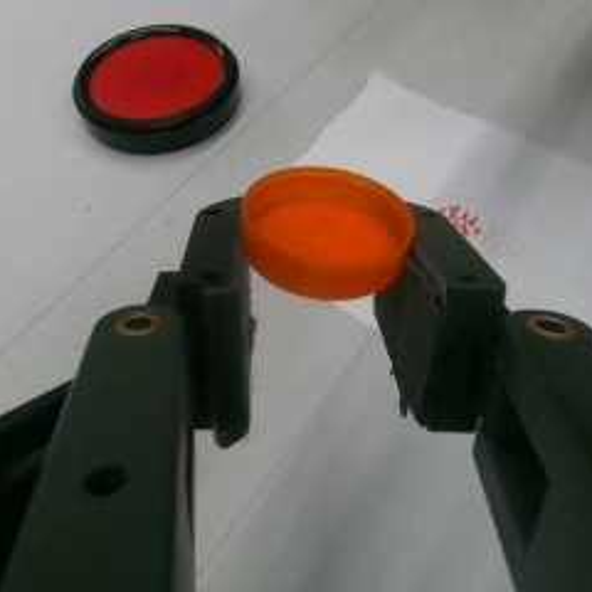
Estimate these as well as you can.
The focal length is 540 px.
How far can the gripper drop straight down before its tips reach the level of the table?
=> 6.1 cm
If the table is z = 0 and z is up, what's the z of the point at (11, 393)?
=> 0.0 cm
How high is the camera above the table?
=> 15.1 cm
